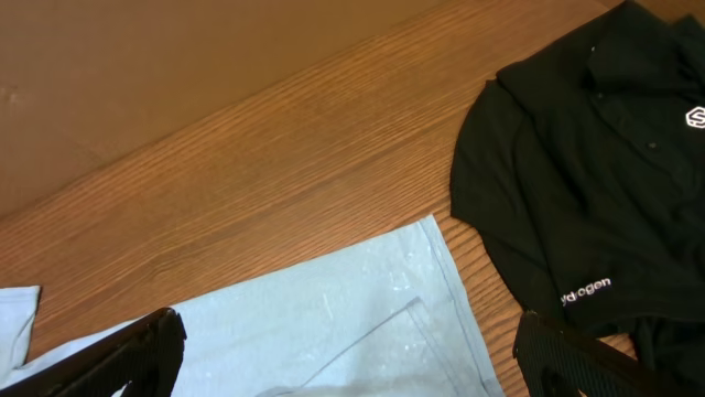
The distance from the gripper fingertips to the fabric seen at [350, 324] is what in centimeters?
About 25.6 cm
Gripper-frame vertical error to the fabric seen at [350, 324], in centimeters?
17.7 cm down
